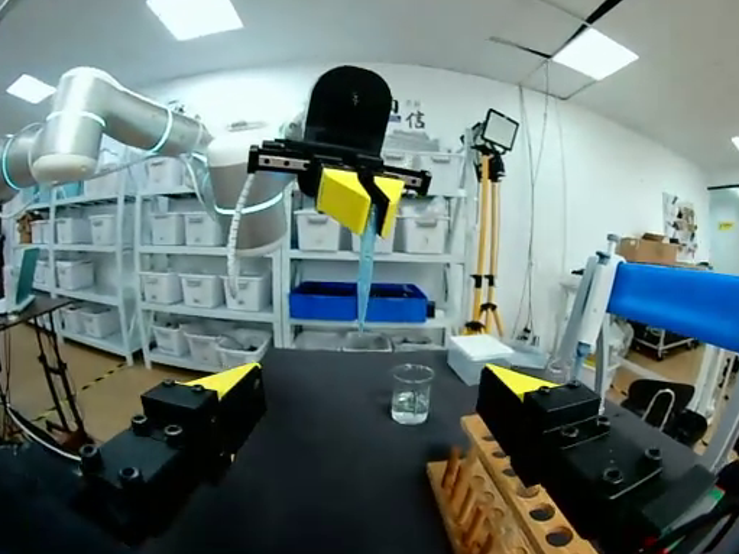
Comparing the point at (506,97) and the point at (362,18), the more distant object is the point at (506,97).
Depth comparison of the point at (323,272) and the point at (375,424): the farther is the point at (323,272).
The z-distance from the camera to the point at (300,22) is 1.6 m.
